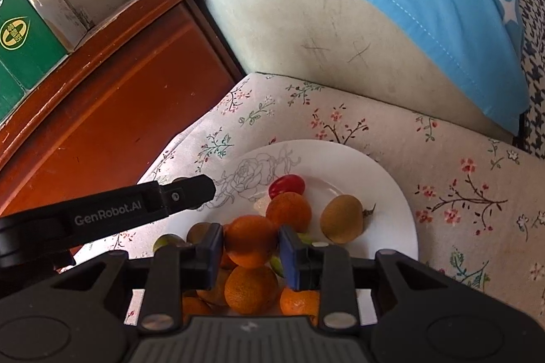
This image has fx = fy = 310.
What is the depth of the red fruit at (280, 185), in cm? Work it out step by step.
Real size ≈ 2.6 cm
Edge pixels: (268, 188), (304, 182)
Size in the image = √((304 - 268)² + (188 - 182)²) = 36 px
Distance from the camera = focal length · real size / size in the image = 310 · 2.6 / 36 = 22.4 cm
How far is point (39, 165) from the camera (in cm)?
28.7
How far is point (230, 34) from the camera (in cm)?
35.5
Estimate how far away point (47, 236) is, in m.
0.096
